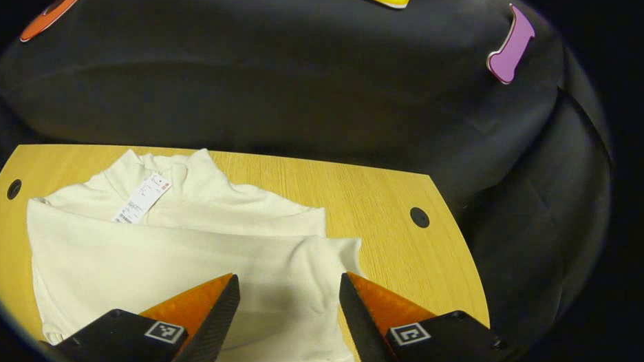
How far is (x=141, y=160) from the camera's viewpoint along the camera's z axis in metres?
0.27

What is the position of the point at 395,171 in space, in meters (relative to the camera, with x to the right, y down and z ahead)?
(0.172, -0.026, 0.494)

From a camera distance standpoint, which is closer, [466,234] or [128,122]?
[128,122]

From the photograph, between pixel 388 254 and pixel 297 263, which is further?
pixel 388 254

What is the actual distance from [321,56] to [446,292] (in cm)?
47.0

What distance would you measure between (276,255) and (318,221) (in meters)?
0.09

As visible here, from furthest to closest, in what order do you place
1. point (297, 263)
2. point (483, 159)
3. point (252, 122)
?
point (483, 159) → point (252, 122) → point (297, 263)

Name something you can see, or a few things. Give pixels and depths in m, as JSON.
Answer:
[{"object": "limp cream garment", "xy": [188, 261], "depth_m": 0.201}]

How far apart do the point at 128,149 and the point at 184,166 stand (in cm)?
12.9

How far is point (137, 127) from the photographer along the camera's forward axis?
25.3 centimetres

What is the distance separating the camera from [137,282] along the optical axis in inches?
6.06

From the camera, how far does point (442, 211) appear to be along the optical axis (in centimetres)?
45.6

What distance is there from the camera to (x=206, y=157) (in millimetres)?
319

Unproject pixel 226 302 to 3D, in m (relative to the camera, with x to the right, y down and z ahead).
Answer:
(-0.054, 0.081, 0.101)

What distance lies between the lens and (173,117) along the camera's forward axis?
0.866ft

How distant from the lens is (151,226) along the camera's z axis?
21.3 cm

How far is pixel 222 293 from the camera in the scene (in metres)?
0.10

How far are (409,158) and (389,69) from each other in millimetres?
232
